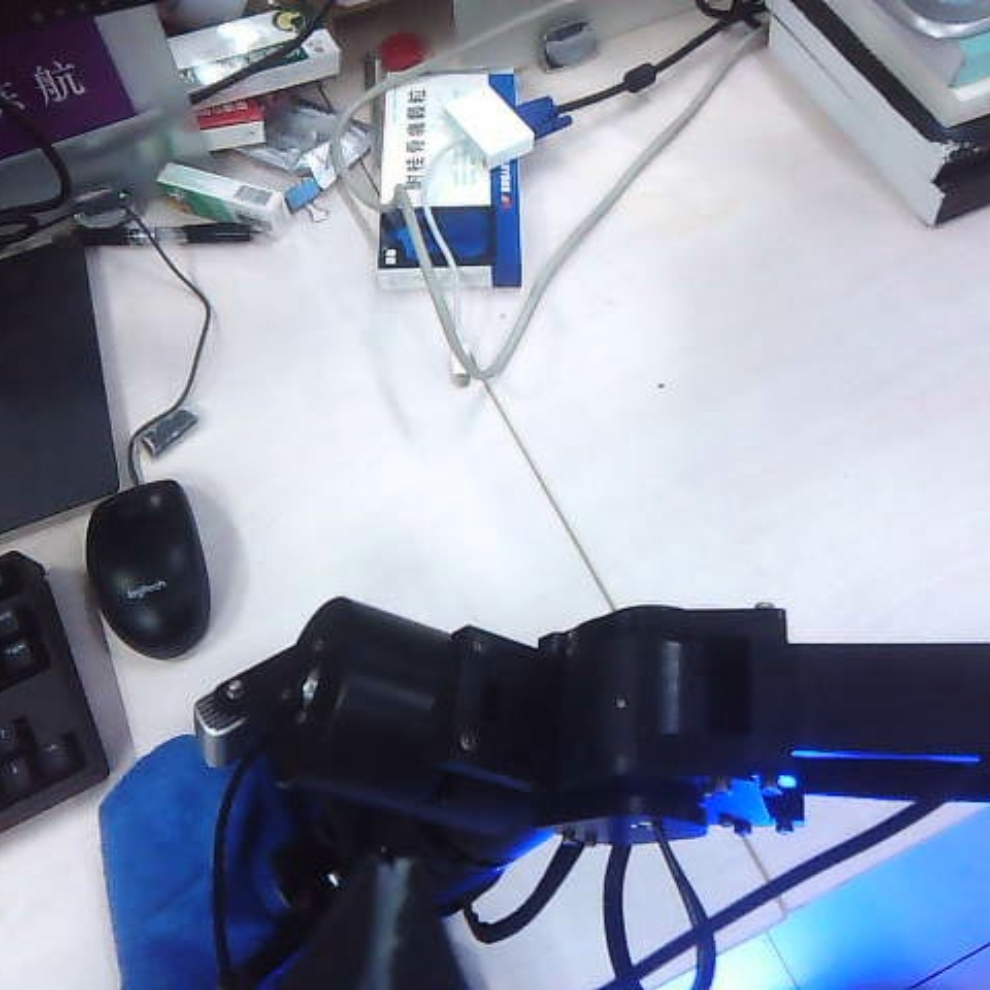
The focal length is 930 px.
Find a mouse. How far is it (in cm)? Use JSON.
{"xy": [147, 568], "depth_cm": 51.6}
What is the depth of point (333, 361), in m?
0.620
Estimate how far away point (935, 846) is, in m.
1.162
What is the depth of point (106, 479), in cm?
57.5
